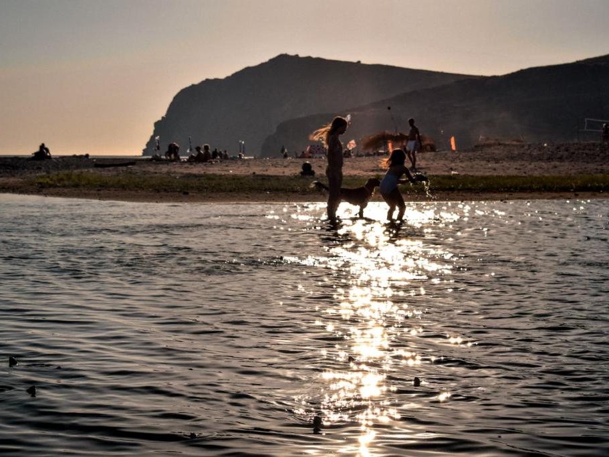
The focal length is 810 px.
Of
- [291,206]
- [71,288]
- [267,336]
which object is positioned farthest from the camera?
[291,206]

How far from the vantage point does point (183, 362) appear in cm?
715

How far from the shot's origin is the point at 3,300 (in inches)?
400

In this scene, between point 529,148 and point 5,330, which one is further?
point 529,148

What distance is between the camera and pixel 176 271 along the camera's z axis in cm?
1260

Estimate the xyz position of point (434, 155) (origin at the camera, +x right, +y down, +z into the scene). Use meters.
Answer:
(8.02, -4.48, 50.10)

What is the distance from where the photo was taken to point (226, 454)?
4.95 m

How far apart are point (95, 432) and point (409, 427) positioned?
2.08 meters

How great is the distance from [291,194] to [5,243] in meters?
16.3

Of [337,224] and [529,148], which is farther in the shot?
[529,148]

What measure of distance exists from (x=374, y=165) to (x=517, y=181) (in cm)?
1439

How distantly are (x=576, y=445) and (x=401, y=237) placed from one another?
12.3m

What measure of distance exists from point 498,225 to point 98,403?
15093 mm

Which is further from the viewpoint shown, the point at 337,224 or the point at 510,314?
the point at 337,224

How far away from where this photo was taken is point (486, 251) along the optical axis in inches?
584

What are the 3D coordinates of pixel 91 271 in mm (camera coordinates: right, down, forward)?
(-3323, 669, 12672)

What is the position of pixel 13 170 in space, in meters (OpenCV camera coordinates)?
(-19.87, -3.92, 55.20)

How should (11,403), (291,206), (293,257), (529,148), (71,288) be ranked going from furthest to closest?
(529,148), (291,206), (293,257), (71,288), (11,403)

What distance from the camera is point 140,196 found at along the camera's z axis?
102ft

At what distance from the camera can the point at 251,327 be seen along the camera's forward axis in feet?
27.9

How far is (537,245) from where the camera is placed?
50.6 ft

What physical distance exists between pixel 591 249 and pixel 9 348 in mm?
10639

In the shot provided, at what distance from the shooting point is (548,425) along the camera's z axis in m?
5.46
